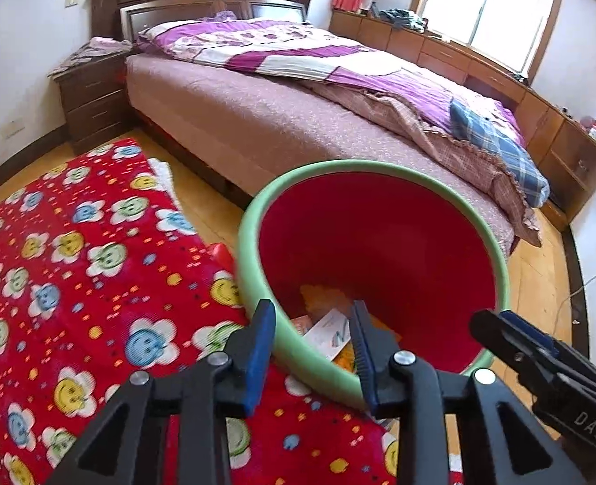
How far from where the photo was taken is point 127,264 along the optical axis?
180 millimetres

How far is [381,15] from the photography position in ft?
6.639

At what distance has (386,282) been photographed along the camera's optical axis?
0.361 meters

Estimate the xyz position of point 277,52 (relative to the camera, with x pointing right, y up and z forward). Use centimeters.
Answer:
(-10.6, 83.1, 98.0)

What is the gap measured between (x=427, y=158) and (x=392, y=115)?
0.147 meters

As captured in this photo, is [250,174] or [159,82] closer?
[250,174]

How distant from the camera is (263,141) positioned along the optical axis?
2.284 ft

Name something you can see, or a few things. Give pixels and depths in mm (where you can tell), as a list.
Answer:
- bed (319, 123): 635 mm
- nightstand (94, 96)

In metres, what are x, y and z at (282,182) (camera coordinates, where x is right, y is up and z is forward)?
(-0.014, 0.053, 0.234)

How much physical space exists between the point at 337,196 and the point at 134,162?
23.9 cm

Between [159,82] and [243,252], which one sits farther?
[159,82]

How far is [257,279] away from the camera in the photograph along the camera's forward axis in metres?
0.160

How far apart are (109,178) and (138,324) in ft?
0.602

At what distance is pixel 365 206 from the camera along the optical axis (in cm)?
30.1

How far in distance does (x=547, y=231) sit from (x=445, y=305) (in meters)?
1.963

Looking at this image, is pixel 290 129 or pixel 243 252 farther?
pixel 290 129

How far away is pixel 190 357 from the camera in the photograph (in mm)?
143

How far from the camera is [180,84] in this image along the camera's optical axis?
82.6 centimetres
